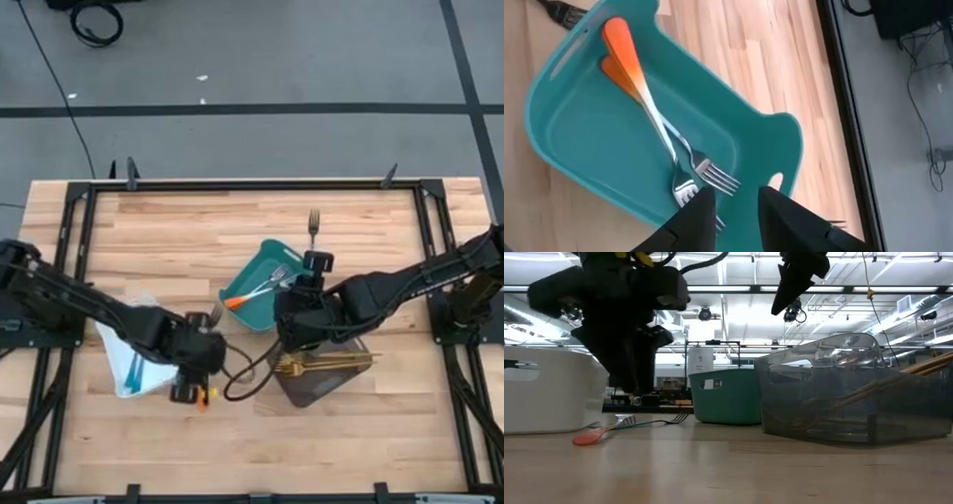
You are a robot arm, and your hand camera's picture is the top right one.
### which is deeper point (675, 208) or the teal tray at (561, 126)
point (675, 208)

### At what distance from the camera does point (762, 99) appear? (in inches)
15.2

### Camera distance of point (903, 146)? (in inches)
89.6

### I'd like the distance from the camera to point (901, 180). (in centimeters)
217.9

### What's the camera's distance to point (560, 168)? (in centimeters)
16.9

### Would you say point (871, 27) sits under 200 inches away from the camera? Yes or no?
Yes.

